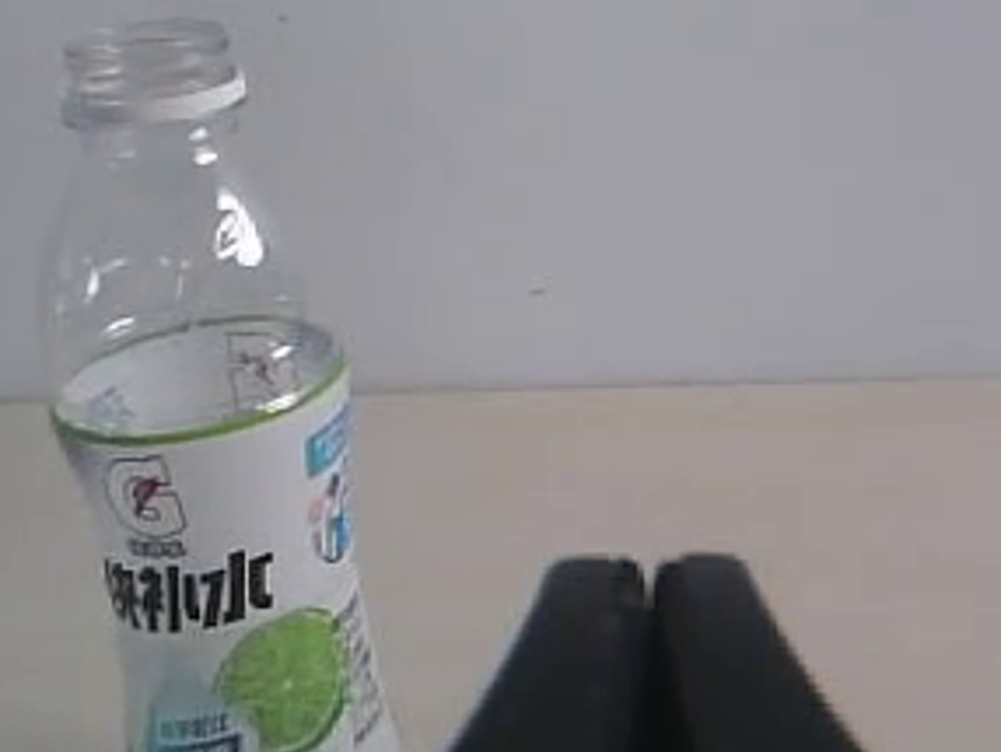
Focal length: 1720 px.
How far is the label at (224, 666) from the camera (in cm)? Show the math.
Physical size ~ 6.0 cm
Edges: (123, 683), (369, 643)
Size in the image = sqrt((369 - 123)**2 + (683 - 643)**2) = 249 px
Distance from the camera = focal length * physical size / size in the image = 1720 * 6.0 / 249 = 41.4 cm
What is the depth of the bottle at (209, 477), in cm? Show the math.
Physical size ~ 6.1 cm
Edges: (89, 500), (347, 451)
Size in the image = sqrt((347 - 89)**2 + (500 - 451)**2) = 263 px
Distance from the camera = focal length * physical size / size in the image = 1720 * 6.1 / 263 = 39.9 cm
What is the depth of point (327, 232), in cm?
72.3
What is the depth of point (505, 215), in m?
0.71
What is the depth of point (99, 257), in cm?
40.3
